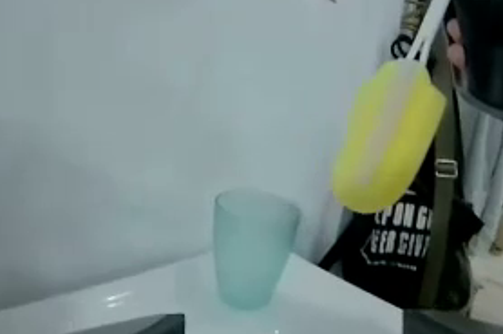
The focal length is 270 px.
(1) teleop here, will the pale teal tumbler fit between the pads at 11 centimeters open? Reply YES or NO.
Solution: YES.
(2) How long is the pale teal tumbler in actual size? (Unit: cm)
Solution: 11.1 centimeters.
